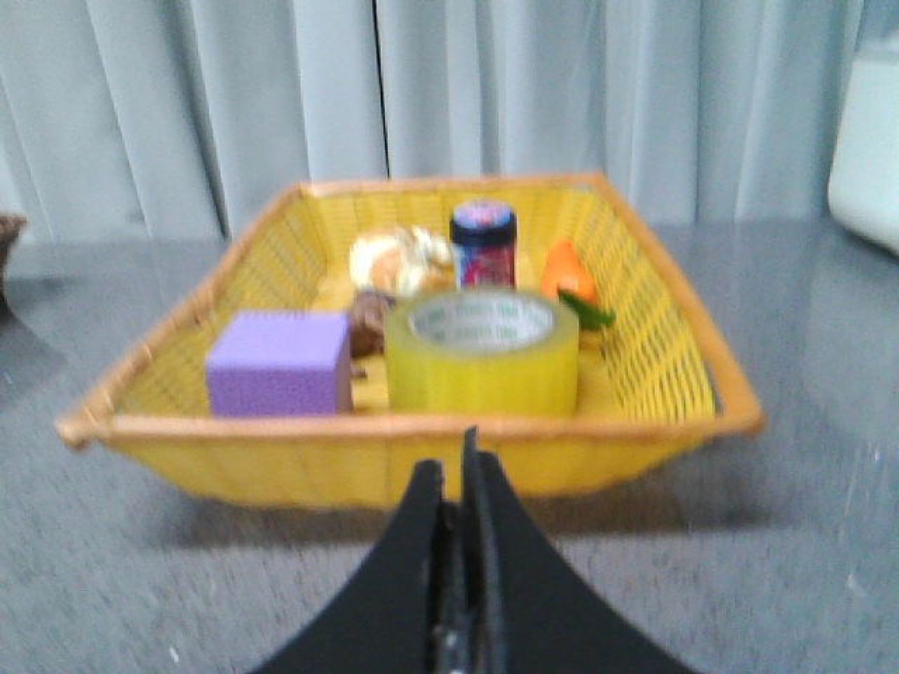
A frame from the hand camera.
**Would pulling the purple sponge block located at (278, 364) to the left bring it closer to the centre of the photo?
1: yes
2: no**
2

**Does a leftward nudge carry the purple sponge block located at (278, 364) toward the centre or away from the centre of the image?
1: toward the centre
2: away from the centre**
2

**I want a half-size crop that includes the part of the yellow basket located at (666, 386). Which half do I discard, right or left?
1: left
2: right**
1

